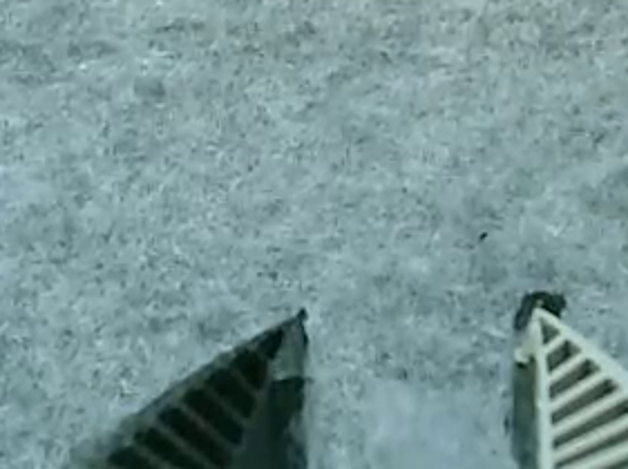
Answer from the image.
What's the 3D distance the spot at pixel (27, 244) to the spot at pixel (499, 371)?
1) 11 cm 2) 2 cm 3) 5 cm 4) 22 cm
1
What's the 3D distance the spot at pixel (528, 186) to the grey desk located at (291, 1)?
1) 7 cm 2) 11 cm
1
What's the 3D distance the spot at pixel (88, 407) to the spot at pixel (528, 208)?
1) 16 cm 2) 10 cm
2
